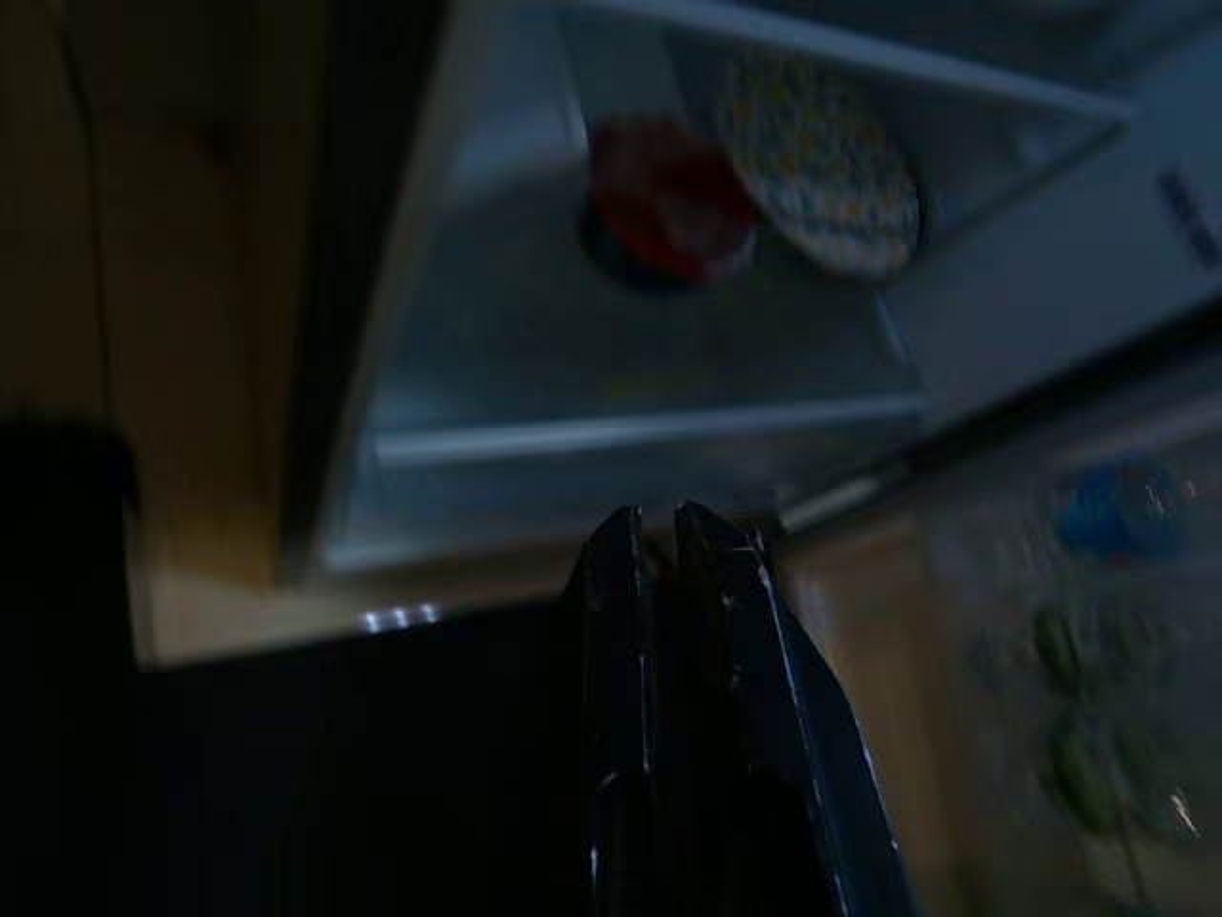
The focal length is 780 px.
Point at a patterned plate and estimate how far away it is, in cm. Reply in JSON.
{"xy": [821, 163], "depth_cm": 55.4}
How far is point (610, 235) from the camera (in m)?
0.47
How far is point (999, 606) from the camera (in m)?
0.47
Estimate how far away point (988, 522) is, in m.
0.47
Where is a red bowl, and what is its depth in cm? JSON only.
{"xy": [669, 190], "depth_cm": 54.1}
